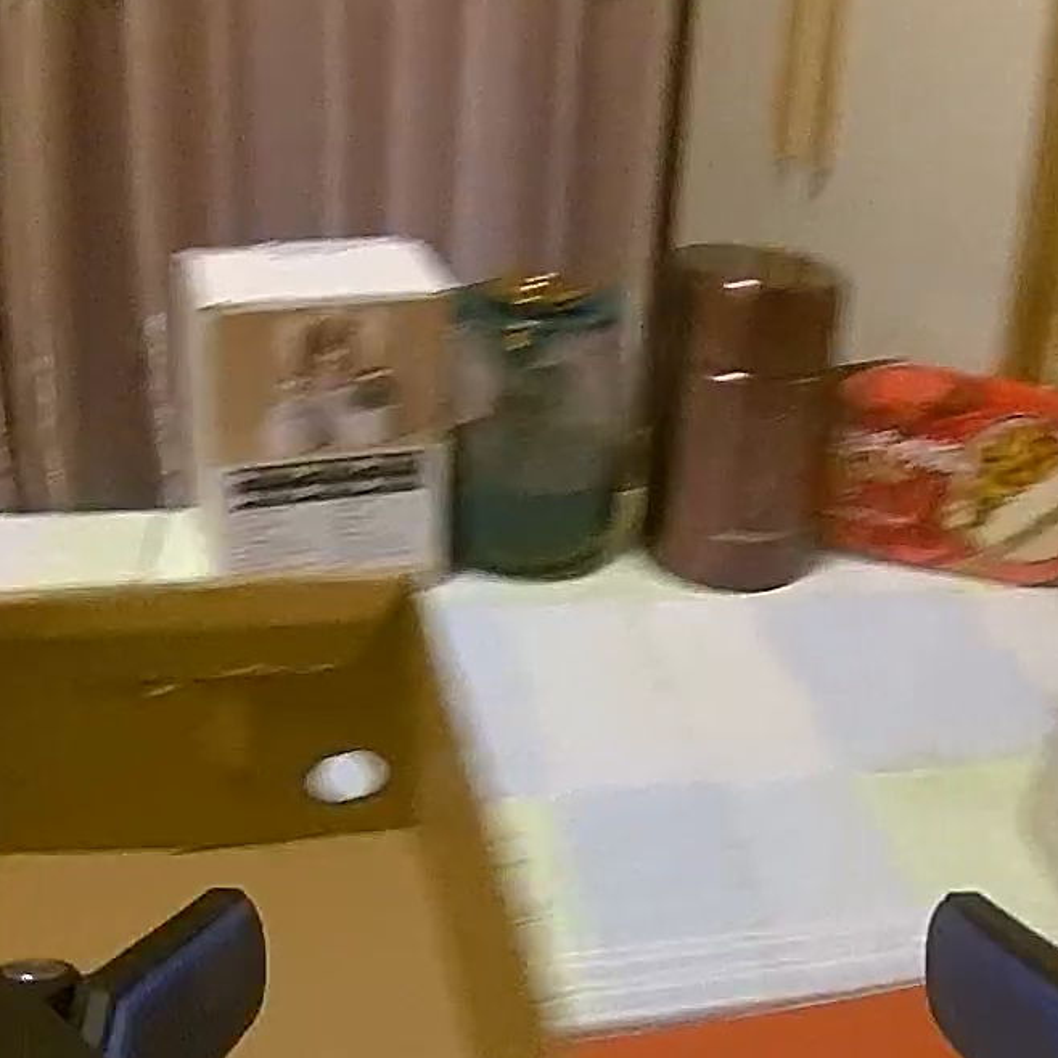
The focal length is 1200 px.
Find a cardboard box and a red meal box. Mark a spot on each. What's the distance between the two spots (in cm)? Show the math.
Cardboard box: at (36, 774), depth ≈ 45.2 cm
Red meal box: at (973, 476), depth ≈ 74.8 cm
Offset in the image plane ≈ 49.8 cm
Depth offset = 74.8 - 45.2 = 29.6 cm
Total distance = sqrt(offset in the image plane^2 + depth offset^2) = sqrt(49.8^2 + 29.6^2) = 57.9 cm
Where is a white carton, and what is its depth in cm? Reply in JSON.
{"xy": [312, 346], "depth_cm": 60.0}
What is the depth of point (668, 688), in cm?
63.6
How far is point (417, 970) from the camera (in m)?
0.44
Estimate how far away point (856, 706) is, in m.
0.63
